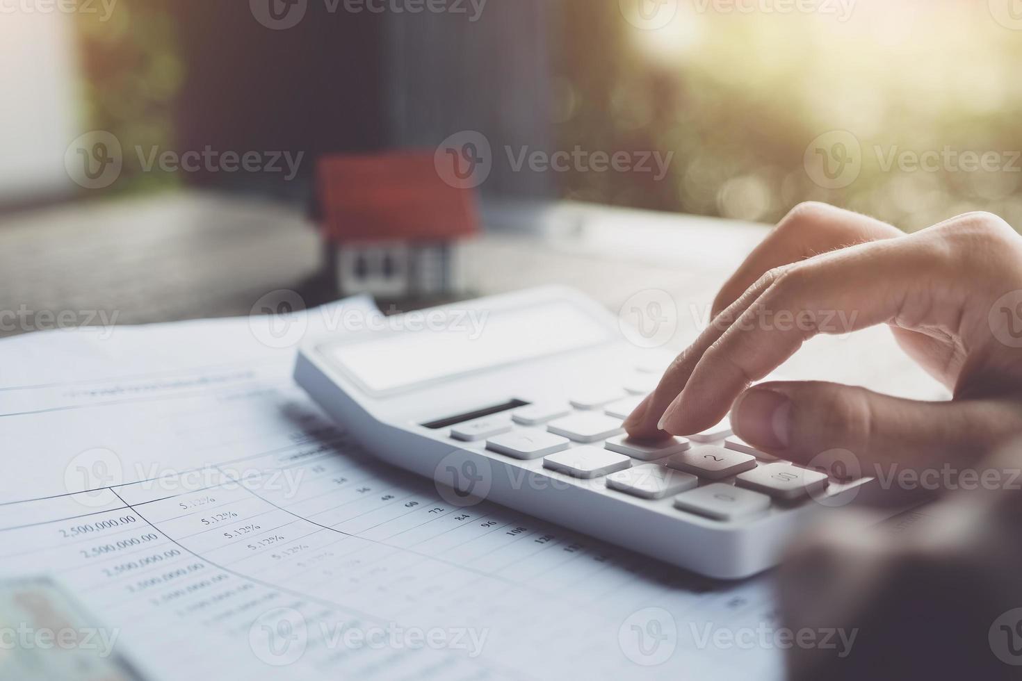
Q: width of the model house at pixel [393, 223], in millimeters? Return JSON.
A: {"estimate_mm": 68}
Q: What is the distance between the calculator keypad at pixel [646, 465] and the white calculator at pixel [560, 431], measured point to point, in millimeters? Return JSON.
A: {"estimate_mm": 29}
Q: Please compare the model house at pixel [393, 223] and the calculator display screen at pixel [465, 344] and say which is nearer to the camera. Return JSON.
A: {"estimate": "calculator display screen"}
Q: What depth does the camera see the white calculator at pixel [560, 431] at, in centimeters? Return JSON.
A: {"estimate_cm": 33.8}
